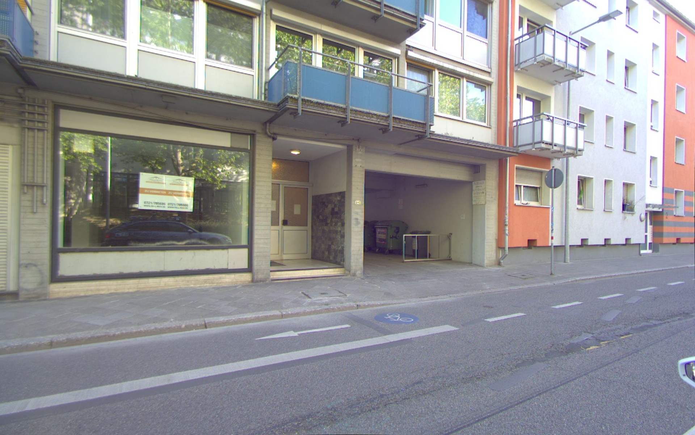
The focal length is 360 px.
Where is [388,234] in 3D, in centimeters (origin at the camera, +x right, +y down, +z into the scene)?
(166, 61, 1534)

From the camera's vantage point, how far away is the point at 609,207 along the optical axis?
52.2ft

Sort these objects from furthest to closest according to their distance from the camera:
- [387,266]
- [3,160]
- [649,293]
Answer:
[387,266] > [649,293] > [3,160]

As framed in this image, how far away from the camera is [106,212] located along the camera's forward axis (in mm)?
17649

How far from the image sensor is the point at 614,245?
55.0 ft

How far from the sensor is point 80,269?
6621mm

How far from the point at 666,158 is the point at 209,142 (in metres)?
23.1

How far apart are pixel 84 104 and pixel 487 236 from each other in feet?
37.5

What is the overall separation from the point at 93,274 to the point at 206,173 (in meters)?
6.50

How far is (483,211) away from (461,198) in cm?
120

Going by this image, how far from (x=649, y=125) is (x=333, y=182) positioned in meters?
18.6

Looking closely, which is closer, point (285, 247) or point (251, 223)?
point (251, 223)

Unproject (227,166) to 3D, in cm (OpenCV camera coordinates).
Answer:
(-341, -143, 993)

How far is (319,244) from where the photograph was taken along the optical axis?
10.9 m

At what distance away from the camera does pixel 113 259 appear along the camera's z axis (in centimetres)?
689

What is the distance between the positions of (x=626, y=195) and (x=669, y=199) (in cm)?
569

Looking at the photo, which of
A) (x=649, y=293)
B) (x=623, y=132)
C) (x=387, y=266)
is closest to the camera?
(x=649, y=293)

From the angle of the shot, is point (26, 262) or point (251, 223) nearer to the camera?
point (26, 262)

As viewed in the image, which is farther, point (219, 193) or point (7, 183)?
point (219, 193)

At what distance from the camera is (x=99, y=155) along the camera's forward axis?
38.5 ft

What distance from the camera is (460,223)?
43.1 feet

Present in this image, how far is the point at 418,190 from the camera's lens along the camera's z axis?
49.6ft

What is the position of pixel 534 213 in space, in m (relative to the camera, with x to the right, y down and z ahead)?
(6.84, -0.23, 13.25)
